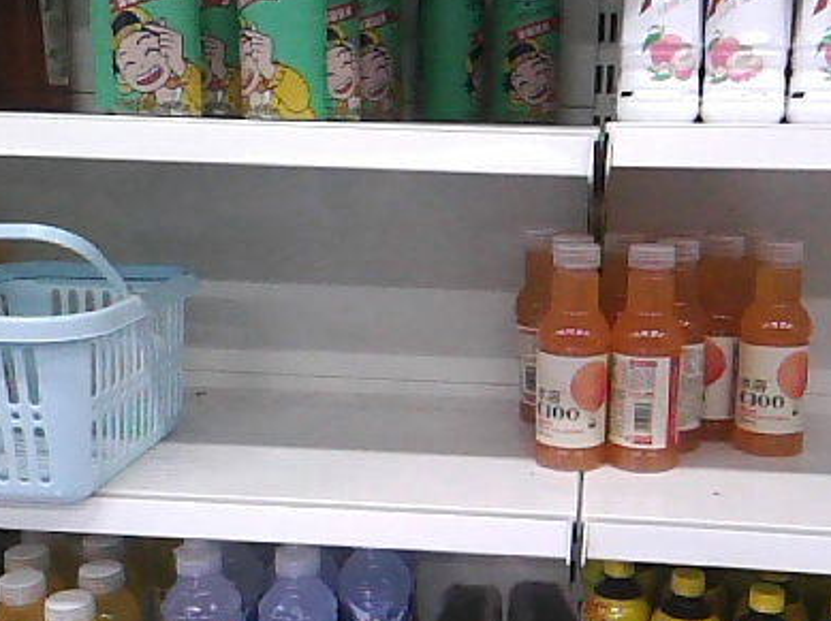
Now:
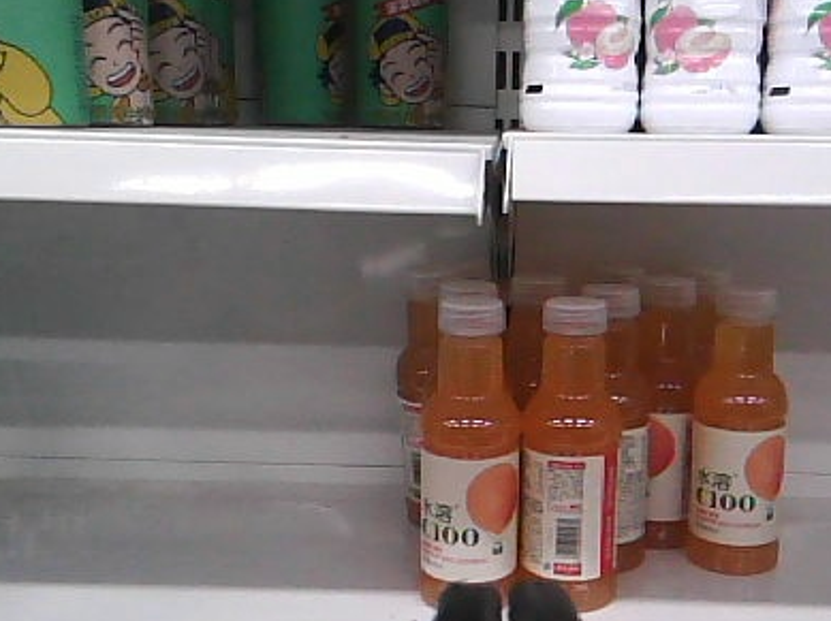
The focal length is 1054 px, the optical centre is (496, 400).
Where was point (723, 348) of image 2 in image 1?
[762, 286]
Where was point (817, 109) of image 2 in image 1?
[825, 107]
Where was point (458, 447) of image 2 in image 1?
[565, 348]
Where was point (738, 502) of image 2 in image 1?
[771, 401]
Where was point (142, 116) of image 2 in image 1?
[354, 113]
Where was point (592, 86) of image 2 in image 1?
[667, 91]
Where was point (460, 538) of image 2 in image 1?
[565, 415]
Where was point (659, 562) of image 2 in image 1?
[710, 449]
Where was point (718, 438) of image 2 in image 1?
[758, 353]
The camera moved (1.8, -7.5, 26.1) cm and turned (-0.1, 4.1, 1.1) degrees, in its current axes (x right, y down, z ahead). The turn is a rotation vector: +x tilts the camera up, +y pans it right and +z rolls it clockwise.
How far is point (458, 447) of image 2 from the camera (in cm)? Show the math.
In image 1: (565, 348)
Lens distortion: small
Corrected for the turn = (565, 348) rotated by (0.1, -4.1, -1.1) degrees = (488, 346)
Parallax in y = 346 - 447 = -101 px
Pixels from centre = 346 - 400 = -54 px
Depth = (focal length * move down - pixels from centre * move ahead) / parallax = (1054 * (-7.5) - (-54) * 26.1) / (-101) = (-7905 - (-1409.4)) / (-101) = -6495.6 / (-101) = 64.3 cm
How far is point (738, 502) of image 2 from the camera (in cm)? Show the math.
In image 1: (771, 401)
Lens distortion: small
Corrected for the turn = (771, 401) rotated by (0.1, -4.1, -1.1) degrees = (692, 395)
Parallax in y = 395 - 502 = -107 px
Pixels from centre = 395 - 400 = -5 px
Depth = (focal length * move down - pixels from centre * move ahead) / parallax = (1054 * (-7.5) - (-5) * 26.1) / (-107) = (-7905 - (-130.5)) / (-107) = -7774.5 / (-107) = 72.7 cm
